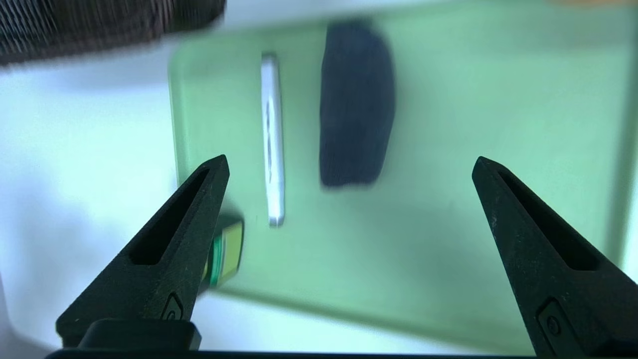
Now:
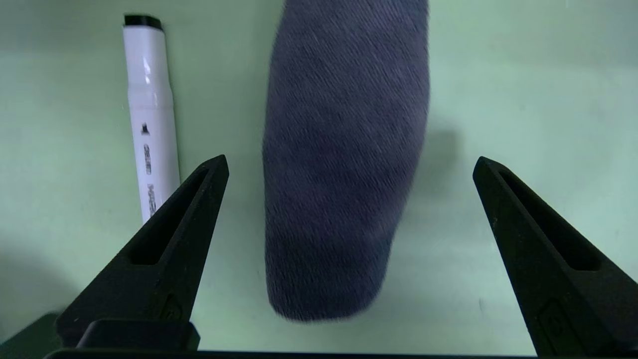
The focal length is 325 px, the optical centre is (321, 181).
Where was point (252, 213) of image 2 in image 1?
[316, 156]
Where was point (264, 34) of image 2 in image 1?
[322, 62]
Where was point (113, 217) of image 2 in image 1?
[248, 162]
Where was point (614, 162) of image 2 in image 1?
[521, 116]
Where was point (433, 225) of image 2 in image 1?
[414, 160]
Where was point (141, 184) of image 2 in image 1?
[263, 139]
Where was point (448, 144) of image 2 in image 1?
[419, 112]
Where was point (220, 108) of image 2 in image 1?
[300, 101]
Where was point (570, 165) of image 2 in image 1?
[493, 120]
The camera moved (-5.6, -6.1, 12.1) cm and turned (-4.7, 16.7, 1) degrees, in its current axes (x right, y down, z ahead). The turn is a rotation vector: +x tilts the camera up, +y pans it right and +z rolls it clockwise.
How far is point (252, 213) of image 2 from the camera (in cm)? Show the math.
In image 1: (316, 156)
Lens distortion: small
Without the rotation = (316, 156) rotated by (4.7, -16.7, -1) degrees = (217, 128)
Parallax in y = 128 - 213 = -85 px
Pixels from centre = 128 - 181 = -53 px
Depth = (focal length * move down - pixels from centre * move ahead) / parallax = (325 * (-6.1) - (-53) * 12.1) / (-85) = (-1982.5 - (-641.3)) / (-85) = -1341.2 / (-85) = 15.8 cm
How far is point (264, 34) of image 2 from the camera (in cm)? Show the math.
In image 1: (322, 62)
Lens distortion: small
Without the rotation = (322, 62) rotated by (4.7, -16.7, -1) degrees = (220, 25)
Parallax in x = 220 - 264 = -44 px
Pixels from centre = 220 - 321 = -101 px
Depth = (focal length * move right - pixels from centre * move ahead) / parallax = (325 * (-5.6) - (-101) * 12.1) / (-44) = (-1820 - (-1222.1)) / (-44) = -597.9 / (-44) = 13.6 cm
